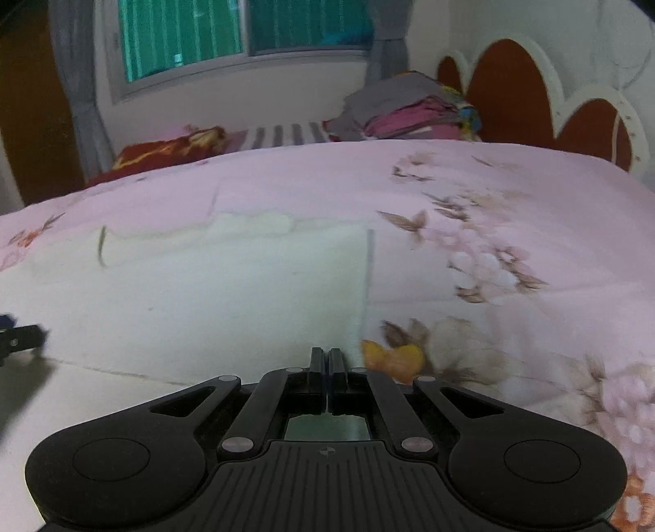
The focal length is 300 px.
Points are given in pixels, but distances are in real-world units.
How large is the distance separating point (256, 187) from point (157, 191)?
139 millimetres

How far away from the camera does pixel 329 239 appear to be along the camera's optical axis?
234mm

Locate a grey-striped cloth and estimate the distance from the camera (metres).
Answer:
[283, 134], 1.396 metres

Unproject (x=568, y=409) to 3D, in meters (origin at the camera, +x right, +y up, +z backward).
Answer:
(0.135, -0.071, -0.119)

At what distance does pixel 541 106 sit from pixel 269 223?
3.619ft

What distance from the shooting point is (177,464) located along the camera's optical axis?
0.151 feet

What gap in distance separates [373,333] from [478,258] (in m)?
0.116

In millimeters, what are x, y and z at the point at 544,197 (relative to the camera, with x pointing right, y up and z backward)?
(270, 107, -297)

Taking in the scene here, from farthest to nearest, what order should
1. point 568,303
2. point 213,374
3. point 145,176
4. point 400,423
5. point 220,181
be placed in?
point 145,176 → point 220,181 → point 568,303 → point 213,374 → point 400,423

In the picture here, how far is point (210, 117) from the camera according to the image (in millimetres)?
1464

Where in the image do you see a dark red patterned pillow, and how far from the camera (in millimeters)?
(163, 150), 1063 millimeters

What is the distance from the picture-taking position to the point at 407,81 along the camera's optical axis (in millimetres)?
1161

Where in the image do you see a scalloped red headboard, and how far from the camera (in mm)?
(511, 89), 855 mm

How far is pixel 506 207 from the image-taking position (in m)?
0.276

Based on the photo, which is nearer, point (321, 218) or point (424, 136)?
point (321, 218)

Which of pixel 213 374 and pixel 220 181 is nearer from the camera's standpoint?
pixel 213 374

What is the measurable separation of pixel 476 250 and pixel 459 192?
4.05 inches

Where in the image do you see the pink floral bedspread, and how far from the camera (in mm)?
(511, 196), 296 mm

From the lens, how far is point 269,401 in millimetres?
76

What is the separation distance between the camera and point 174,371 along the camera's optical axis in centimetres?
15.0

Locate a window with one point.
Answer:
[245, 33]

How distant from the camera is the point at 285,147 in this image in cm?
40.4
